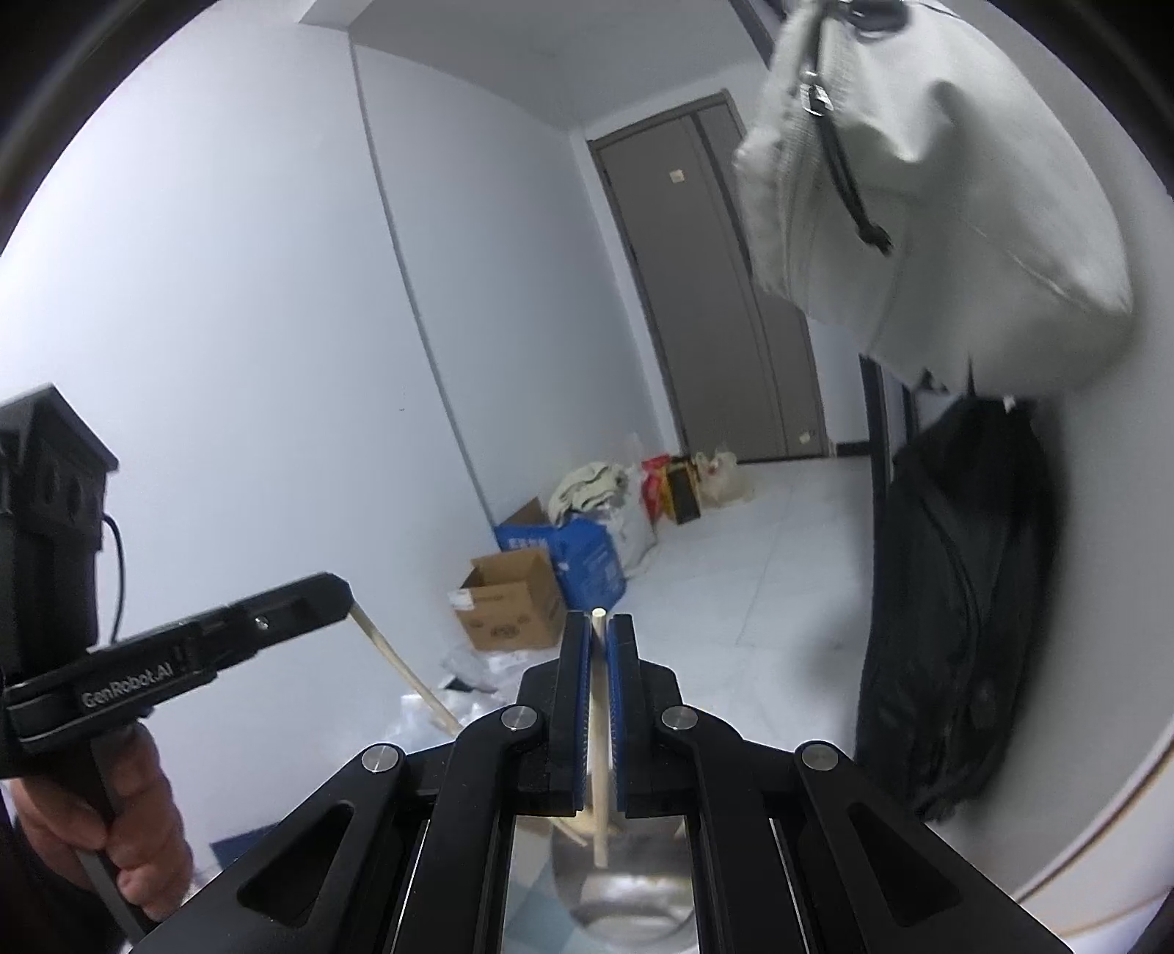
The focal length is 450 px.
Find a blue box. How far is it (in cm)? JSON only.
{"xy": [580, 548], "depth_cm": 140.2}
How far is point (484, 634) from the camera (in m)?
1.230
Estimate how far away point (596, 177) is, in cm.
200.3
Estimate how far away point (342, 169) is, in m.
0.910
